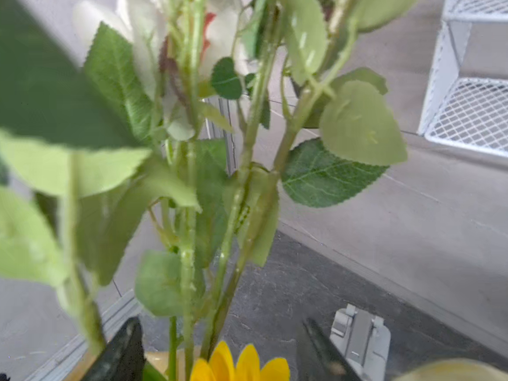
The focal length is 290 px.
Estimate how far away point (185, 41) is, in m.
0.116
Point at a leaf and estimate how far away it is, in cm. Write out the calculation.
Location: (322, 178)
Edges: (287, 161), (359, 192)
Apparent span = √((359 − 287)² + (192 − 161)²) = 78 px
Real span ≈ 3.4 cm
Depth = focal length × real span / apparent span = 290 × 3.4 / 78 = 12.6 cm
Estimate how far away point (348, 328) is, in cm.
37.8
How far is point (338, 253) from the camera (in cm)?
49.3
